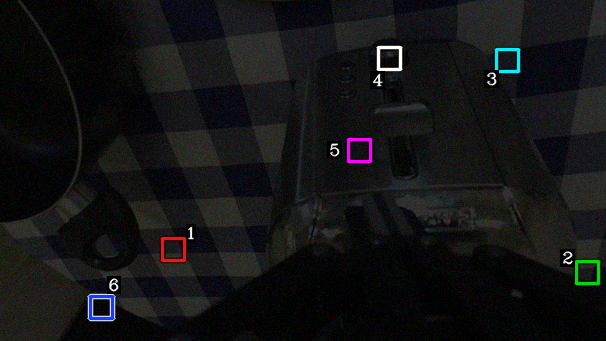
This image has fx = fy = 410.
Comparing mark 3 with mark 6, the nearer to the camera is mark 3.
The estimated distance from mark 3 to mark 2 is 24.8 centimetres.
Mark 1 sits 48.4 centimetres from the camera.
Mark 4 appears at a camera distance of 25.5 centimetres.
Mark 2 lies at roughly 40.8 centimetres from the camera.
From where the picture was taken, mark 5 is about 20.1 centimetres away.
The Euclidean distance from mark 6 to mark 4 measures 76.3 centimetres.
